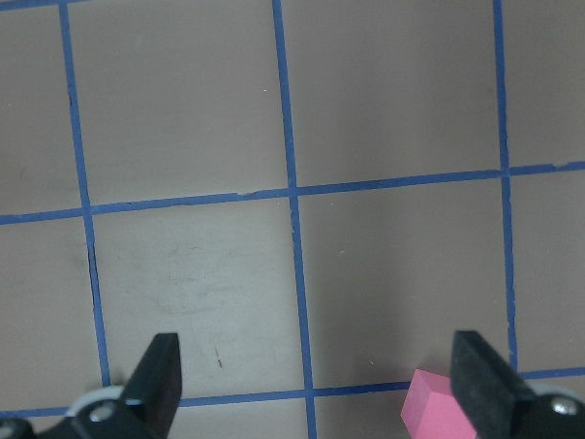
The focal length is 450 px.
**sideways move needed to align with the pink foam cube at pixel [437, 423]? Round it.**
Right 0.14 metres.

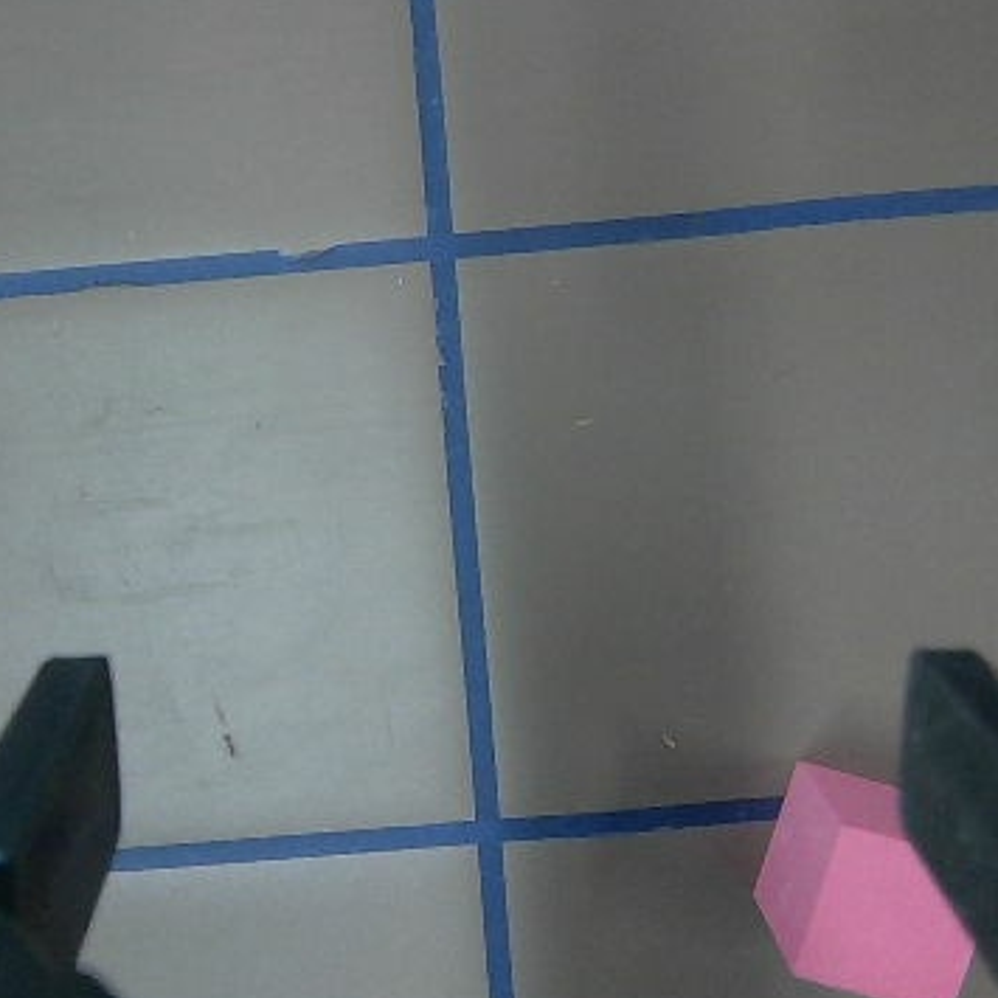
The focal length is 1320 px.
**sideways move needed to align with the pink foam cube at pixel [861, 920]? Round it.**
Right 0.14 metres.

